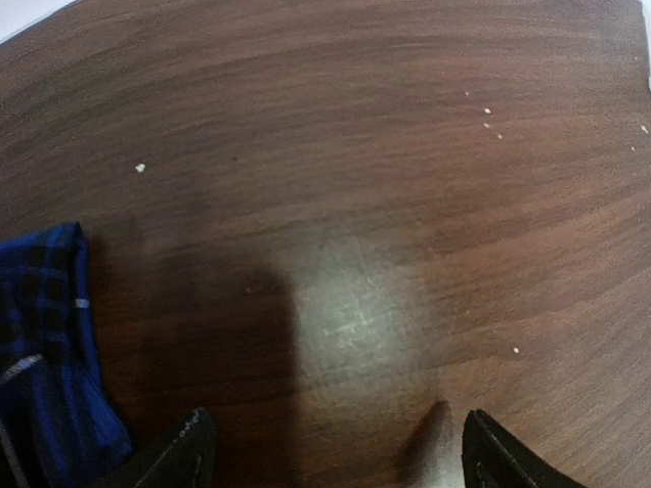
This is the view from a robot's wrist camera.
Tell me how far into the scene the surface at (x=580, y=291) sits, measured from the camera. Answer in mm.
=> That's 118 mm.
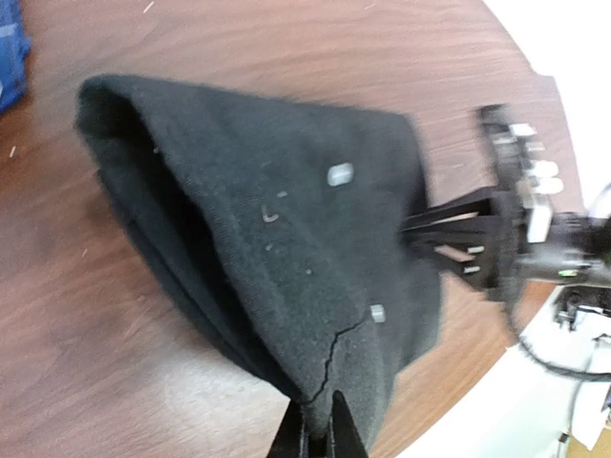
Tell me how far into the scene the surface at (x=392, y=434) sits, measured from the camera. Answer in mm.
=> That's 291 mm.
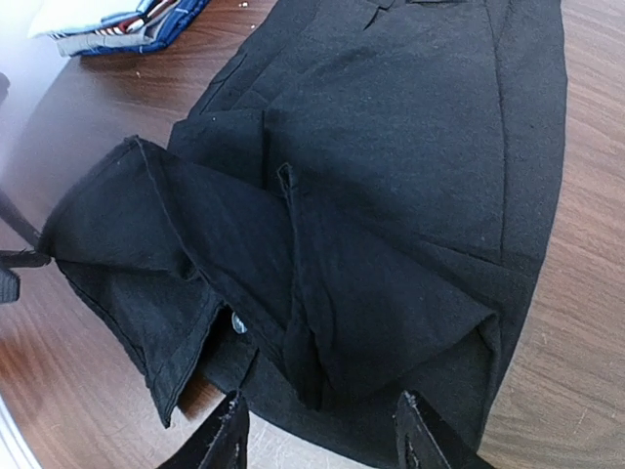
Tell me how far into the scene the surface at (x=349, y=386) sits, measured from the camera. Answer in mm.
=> That's 140 mm.
